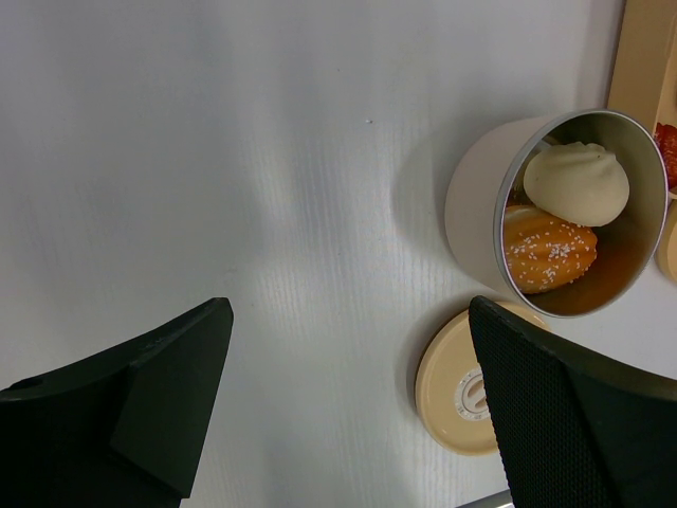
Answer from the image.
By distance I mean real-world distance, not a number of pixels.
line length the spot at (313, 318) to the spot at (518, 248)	12.9cm
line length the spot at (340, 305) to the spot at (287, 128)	11.1cm
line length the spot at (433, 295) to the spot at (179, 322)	19.5cm
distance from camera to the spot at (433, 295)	28.0cm
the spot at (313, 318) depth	25.9cm
